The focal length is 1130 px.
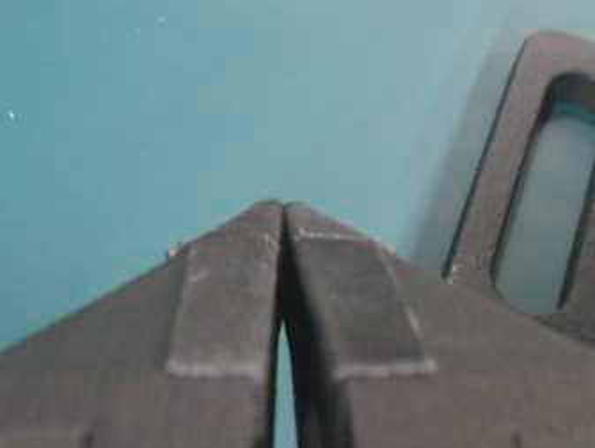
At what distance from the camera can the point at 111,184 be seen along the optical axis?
0.836ft

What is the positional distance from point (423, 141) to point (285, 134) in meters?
0.03

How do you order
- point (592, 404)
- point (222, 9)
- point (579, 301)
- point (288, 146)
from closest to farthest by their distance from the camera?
point (592, 404) < point (579, 301) < point (288, 146) < point (222, 9)

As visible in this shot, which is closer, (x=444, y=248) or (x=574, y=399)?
(x=574, y=399)

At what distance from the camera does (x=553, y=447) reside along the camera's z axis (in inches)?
3.95

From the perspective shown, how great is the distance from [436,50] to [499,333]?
0.612 ft

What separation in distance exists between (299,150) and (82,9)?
0.07 meters

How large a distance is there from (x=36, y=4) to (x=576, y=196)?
0.466ft

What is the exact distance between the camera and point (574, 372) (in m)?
0.10

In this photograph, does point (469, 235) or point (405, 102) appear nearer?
point (469, 235)

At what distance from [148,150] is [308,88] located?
44 millimetres

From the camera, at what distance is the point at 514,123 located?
0.904ft

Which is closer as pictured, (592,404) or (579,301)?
(592,404)

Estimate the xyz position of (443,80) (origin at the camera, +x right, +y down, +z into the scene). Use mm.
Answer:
(37, -36, 287)

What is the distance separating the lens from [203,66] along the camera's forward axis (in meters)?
0.28

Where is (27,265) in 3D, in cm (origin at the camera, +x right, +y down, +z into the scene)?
(-2.7, 0.4, 11.4)

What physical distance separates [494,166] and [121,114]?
0.291ft

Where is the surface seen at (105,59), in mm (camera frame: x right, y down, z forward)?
(-47, -41, 276)

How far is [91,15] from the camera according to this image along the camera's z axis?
0.931 ft

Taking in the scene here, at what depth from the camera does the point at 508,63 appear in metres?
0.29

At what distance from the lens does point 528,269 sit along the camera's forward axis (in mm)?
257

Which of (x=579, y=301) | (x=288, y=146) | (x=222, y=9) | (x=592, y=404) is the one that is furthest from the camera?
(x=222, y=9)

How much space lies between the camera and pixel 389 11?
0.978ft
